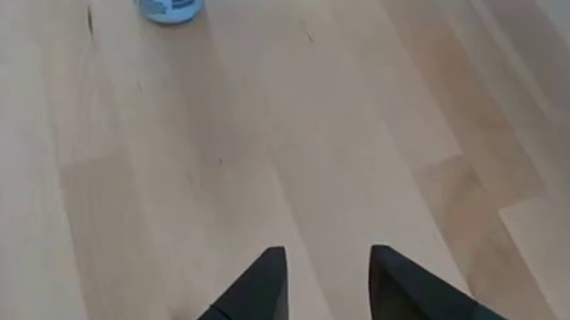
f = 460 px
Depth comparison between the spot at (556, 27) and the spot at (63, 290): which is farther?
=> the spot at (556, 27)
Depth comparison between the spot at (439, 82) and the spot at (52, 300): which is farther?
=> the spot at (439, 82)
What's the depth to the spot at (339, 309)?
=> 289 mm
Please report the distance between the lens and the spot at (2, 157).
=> 315 mm
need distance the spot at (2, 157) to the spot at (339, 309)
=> 249 mm
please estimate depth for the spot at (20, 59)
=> 354 mm
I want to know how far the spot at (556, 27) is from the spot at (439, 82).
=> 138 mm
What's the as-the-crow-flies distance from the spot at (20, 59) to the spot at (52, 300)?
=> 189 mm
